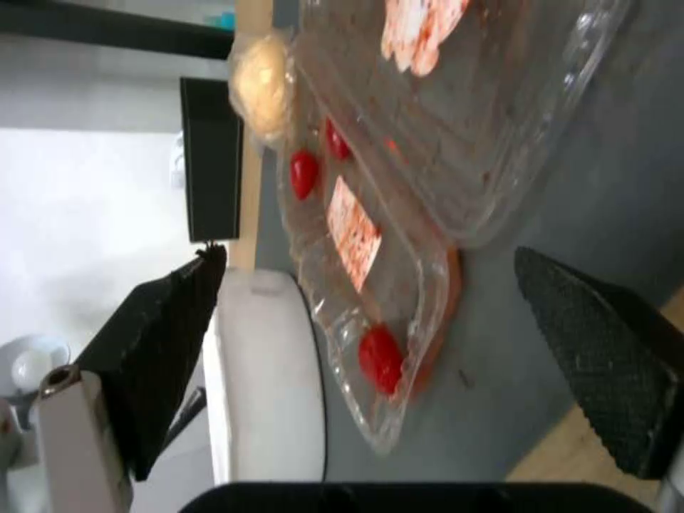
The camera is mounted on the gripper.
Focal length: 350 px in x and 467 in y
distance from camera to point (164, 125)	70.3 cm
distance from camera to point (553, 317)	10.0 cm
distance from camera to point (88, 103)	67.4 cm
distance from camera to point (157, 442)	8.1 cm
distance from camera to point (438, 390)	17.6 cm
